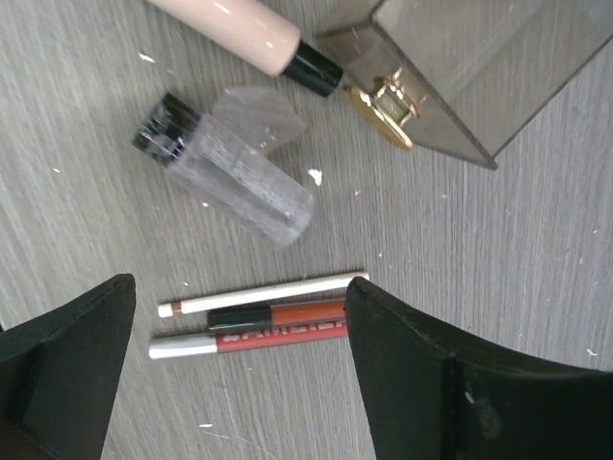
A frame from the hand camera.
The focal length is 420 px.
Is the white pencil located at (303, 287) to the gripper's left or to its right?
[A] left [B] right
B
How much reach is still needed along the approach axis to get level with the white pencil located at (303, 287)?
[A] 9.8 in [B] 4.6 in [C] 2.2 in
C
